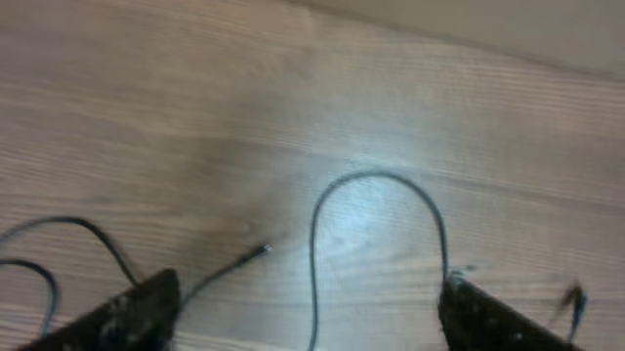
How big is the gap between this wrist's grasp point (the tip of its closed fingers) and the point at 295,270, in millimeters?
258

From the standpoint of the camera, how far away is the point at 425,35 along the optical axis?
37.8 centimetres

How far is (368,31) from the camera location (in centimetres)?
37.3

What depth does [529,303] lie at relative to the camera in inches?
14.48

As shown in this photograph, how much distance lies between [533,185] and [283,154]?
30.2cm

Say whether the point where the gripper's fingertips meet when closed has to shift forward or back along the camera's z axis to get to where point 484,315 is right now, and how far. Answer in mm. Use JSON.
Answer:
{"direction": "back", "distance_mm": 24}

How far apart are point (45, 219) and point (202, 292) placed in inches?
6.96

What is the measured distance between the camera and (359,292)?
0.349 m

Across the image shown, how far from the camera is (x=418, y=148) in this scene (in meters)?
0.368

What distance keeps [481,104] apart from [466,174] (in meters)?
0.087

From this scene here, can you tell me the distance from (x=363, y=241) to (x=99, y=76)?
1.113ft

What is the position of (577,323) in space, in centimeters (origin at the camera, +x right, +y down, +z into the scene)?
(31.2, 17.4, 37.2)

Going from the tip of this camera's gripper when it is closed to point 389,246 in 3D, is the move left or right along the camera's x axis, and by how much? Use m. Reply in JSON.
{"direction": "right", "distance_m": 0.086}

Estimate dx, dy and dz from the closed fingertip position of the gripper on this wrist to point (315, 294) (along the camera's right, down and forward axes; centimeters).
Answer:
(0.3, 9.5, 24.9)

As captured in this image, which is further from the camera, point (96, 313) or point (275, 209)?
point (275, 209)

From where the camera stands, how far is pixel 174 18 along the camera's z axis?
35.1 centimetres

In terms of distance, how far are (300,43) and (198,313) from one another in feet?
1.039

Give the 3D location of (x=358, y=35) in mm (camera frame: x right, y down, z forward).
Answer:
(53, -166, 371)

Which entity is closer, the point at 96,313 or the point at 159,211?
the point at 96,313

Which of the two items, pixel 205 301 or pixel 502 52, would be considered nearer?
pixel 205 301

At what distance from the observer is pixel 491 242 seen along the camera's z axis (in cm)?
36.9

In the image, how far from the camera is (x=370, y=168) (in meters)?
0.361

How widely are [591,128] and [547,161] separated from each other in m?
0.076

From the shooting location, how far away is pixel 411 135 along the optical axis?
14.51 inches

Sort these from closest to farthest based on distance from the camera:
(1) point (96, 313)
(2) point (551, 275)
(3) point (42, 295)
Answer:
(1) point (96, 313) < (3) point (42, 295) < (2) point (551, 275)

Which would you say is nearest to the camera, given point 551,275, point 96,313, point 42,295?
point 96,313

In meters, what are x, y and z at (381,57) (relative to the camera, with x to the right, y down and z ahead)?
(0.080, -0.141, 0.372)
